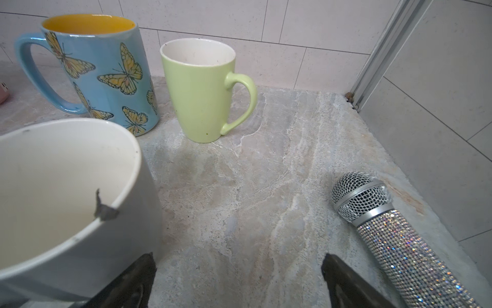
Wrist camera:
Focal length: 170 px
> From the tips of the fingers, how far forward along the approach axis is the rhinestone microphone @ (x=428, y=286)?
15 mm
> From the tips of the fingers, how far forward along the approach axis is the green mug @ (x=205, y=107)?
149 mm
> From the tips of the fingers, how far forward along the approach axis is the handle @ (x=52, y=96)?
166 mm
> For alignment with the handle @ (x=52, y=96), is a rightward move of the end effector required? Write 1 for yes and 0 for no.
0
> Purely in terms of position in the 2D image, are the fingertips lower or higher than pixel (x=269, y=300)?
higher
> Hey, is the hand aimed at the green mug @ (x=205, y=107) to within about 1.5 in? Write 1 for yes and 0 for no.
0
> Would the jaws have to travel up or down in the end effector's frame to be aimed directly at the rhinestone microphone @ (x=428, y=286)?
down
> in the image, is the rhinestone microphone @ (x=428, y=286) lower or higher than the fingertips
lower
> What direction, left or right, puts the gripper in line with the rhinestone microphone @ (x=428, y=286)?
right
